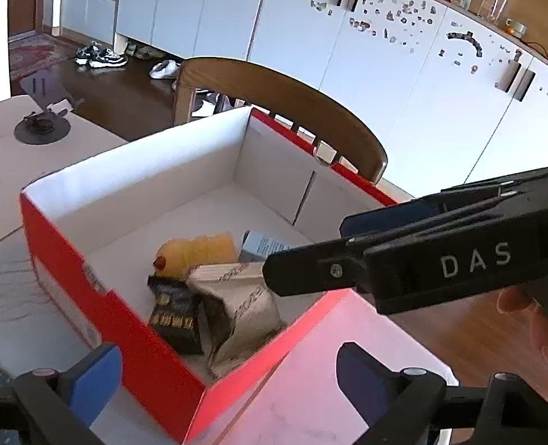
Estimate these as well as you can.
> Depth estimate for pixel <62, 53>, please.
241.1 centimetres
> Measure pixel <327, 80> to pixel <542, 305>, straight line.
190.5 centimetres
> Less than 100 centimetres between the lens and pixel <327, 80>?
no
